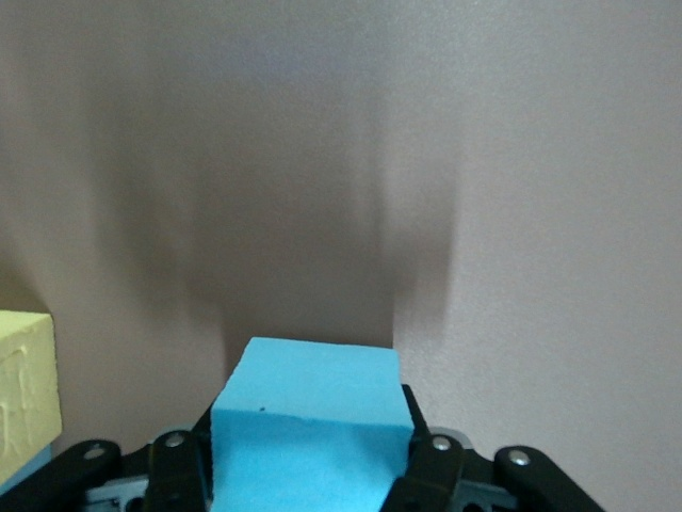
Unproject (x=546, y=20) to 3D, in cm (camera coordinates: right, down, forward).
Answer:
(7.3, -8.7, 14.8)

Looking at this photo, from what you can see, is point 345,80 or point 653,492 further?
point 653,492

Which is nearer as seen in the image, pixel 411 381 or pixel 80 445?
pixel 80 445

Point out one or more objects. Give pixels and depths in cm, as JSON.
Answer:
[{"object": "light blue block", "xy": [310, 420], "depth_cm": 11.7}, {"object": "yellow cube", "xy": [23, 389], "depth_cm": 16.7}]

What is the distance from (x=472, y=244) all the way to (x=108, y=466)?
140 millimetres

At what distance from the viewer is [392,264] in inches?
6.63

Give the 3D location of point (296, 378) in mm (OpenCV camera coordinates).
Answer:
(-16, 40, 140)

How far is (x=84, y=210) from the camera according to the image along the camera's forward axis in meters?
0.169

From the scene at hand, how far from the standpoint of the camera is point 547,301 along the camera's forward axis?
16.9 cm

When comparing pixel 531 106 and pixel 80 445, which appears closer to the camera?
pixel 80 445

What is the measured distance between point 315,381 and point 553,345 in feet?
0.340

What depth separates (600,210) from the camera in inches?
6.35

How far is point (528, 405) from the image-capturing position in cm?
17.9

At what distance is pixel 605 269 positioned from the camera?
16.6cm

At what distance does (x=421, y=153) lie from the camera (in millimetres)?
159

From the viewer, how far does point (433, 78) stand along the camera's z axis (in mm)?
154

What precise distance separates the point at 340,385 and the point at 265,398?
26 mm
